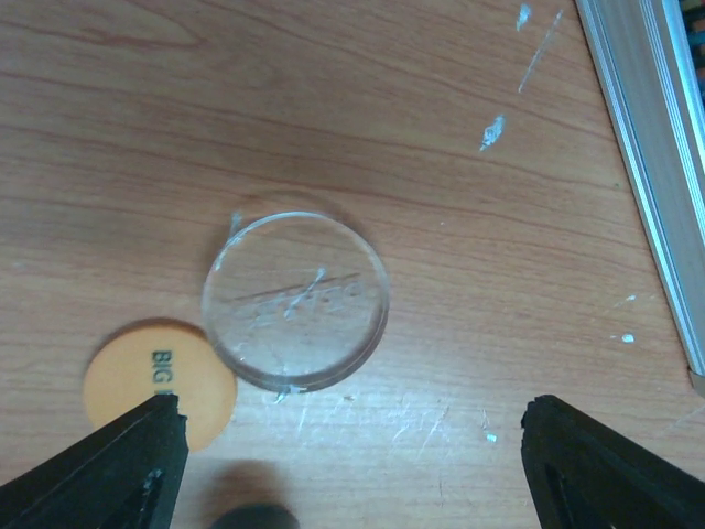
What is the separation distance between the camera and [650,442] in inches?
7.82

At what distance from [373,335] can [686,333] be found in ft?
0.45

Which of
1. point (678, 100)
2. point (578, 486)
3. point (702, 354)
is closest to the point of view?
point (578, 486)

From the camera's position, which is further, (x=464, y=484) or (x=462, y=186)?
(x=464, y=484)

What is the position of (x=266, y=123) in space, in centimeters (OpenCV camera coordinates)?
(-2.6, -4.5, 13.5)

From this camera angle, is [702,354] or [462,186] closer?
[462,186]

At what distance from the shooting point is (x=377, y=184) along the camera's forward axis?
0.15m

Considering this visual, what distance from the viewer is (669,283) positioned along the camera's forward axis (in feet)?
0.57

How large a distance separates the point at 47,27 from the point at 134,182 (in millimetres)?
46

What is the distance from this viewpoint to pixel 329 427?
6.44 inches

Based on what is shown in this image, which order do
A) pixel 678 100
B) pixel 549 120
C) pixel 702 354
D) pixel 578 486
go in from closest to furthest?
pixel 578 486 < pixel 678 100 < pixel 549 120 < pixel 702 354

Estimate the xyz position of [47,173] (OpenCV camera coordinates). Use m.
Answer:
(-0.089, -0.027, 0.126)

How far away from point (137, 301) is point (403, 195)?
95 millimetres

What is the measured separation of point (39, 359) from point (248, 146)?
9.6 cm

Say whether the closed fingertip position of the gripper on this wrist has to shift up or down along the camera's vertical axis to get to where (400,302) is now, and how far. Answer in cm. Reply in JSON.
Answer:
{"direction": "up", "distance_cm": 2.2}

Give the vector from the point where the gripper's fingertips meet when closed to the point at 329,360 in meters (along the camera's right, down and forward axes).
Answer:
(-0.008, -0.001, 0.061)

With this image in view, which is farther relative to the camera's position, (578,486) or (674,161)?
(674,161)

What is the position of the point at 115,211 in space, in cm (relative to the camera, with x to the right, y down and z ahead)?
(-7.2, -1.7, 13.2)

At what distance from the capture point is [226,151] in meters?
0.13

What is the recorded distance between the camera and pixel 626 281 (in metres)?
0.18

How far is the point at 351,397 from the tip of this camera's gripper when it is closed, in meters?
0.07

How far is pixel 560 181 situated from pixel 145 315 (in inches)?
6.06

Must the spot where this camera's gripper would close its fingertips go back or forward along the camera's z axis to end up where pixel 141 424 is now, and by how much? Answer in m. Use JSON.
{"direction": "back", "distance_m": 0.019}

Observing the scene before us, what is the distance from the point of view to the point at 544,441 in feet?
0.28

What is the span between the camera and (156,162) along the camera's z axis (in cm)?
13.1

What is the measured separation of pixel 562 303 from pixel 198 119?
150 millimetres

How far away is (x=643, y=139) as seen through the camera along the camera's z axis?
0.15 m
